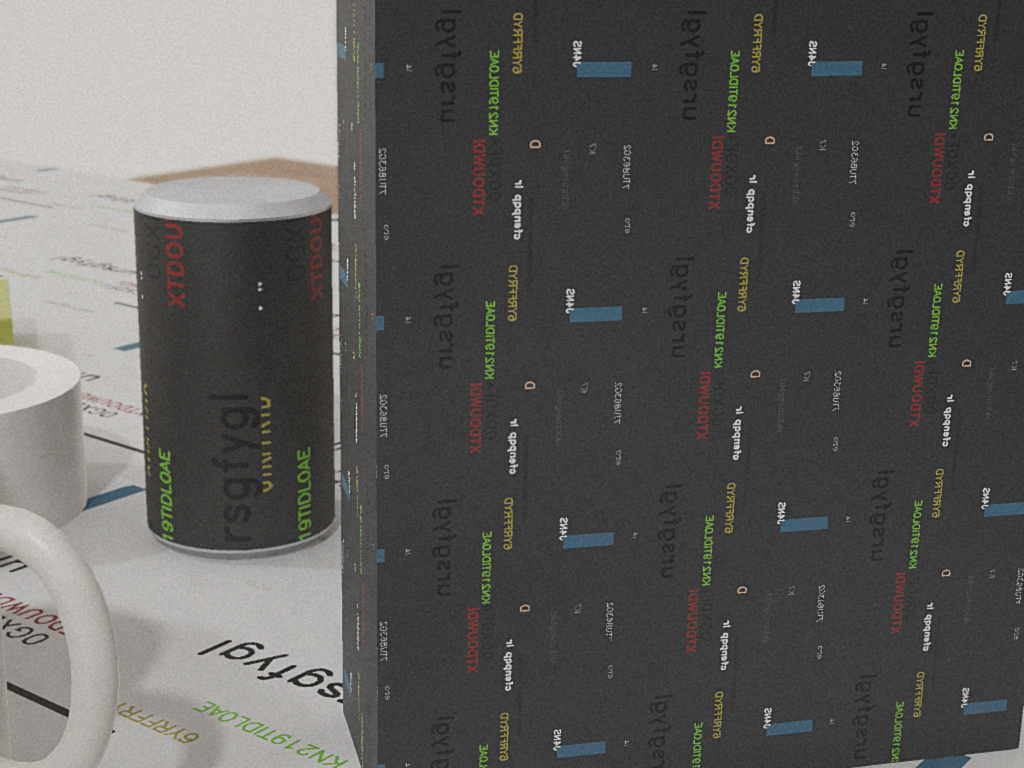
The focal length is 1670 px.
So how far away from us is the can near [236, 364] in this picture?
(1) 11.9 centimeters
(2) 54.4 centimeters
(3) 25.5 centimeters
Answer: 2
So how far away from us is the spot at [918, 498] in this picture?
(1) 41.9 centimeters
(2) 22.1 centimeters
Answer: 1
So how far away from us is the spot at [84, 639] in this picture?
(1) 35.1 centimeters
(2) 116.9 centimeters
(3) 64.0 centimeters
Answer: 1
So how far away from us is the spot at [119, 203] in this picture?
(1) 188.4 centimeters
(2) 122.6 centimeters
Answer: 2
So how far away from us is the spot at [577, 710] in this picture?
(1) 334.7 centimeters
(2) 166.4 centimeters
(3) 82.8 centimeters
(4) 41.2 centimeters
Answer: 4
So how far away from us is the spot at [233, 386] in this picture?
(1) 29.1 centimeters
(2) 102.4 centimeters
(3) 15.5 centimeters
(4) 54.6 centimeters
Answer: 4
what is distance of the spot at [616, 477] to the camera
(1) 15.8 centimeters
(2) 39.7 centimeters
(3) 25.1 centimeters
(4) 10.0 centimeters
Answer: 2
